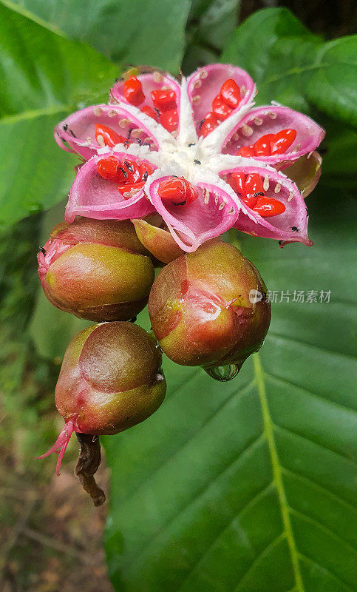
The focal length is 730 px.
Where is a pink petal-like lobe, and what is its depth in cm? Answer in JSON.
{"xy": [104, 116], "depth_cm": 14.8}
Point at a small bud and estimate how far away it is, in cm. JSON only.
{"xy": [209, 307], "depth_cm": 11.9}
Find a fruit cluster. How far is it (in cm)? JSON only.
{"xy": [171, 227], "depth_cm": 12.5}
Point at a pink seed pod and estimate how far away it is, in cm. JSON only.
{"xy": [108, 382], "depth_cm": 12.7}
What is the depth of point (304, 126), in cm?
14.3
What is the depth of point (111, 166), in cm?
13.5
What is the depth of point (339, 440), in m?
0.161
